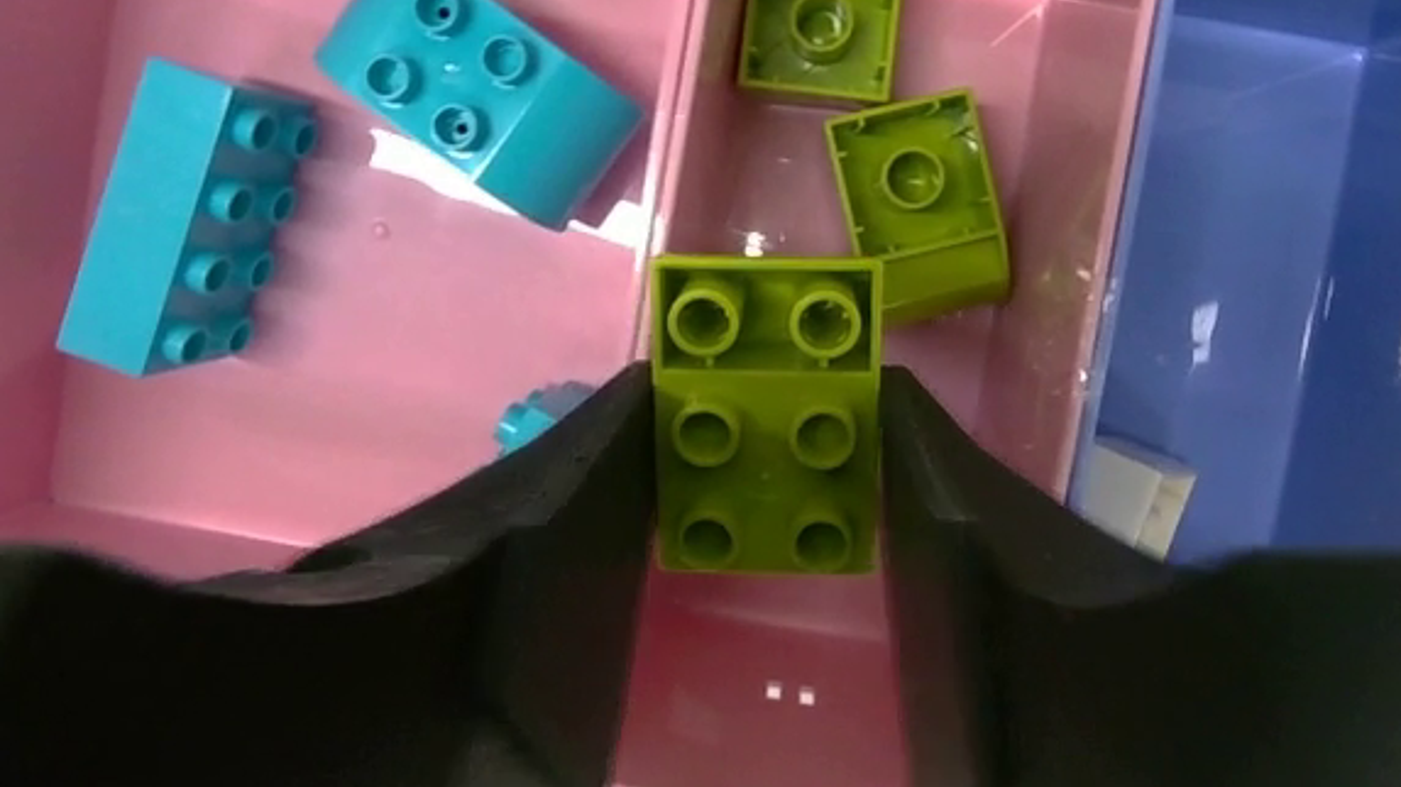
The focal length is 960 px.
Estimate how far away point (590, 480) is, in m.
0.101
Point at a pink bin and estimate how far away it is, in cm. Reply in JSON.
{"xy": [764, 729], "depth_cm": 18.2}
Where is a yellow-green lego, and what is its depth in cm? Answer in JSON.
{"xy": [764, 343], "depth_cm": 13.7}
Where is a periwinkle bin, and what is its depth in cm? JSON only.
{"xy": [1333, 333], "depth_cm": 21.6}
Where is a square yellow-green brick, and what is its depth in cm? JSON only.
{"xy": [822, 8], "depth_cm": 21.2}
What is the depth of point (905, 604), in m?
0.101
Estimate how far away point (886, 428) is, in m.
0.124
